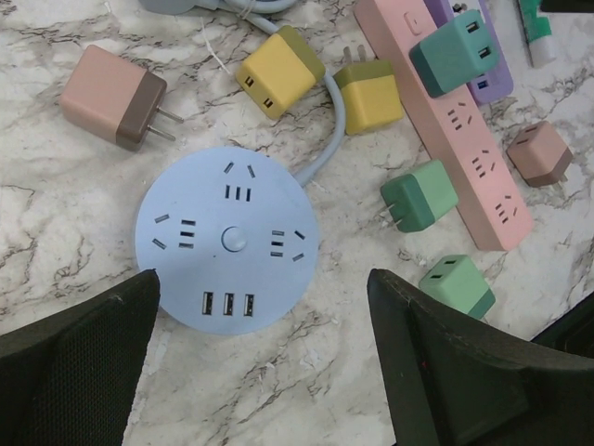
What's the z-distance of the pink power strip from the camera? Tell me briefly. -> 29.2 centimetres or so.
Is it the brown-pink plug @ (540, 153) or the dark teal plug @ (455, 55) that's closer to the camera? Tell me briefly. -> The dark teal plug is closer to the camera.
The brown-pink plug @ (540, 153) width? Tell me briefly. -> Somewhere near 4.5 centimetres.
Estimate the real-world distance between the pink power strip @ (395, 20) and the round blue socket hub @ (225, 231). Tell me briefly. -> Estimated: 20.2 centimetres.
need distance the brown-pink plug @ (540, 153) to the dark teal plug @ (455, 55)
Tell me briefly. -> Somewhere around 14.6 centimetres.
